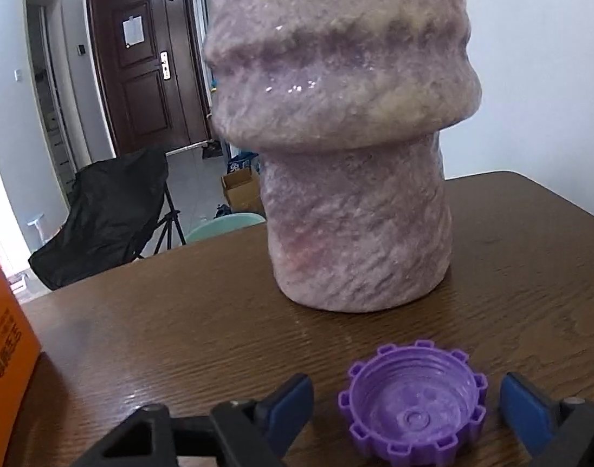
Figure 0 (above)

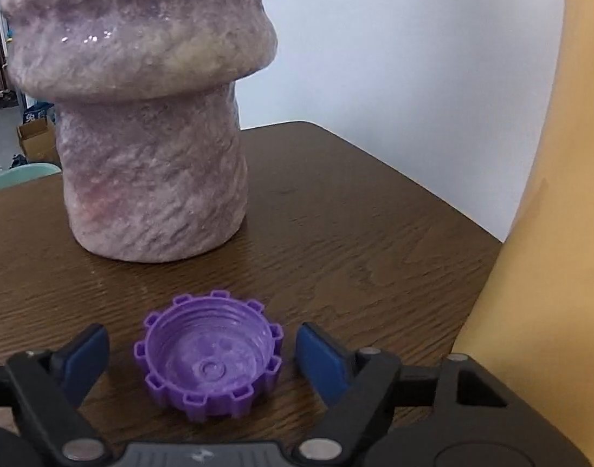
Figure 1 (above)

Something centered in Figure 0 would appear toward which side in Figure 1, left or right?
Left.
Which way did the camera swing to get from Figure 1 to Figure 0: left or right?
Left.
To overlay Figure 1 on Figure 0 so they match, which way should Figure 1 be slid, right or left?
Right.
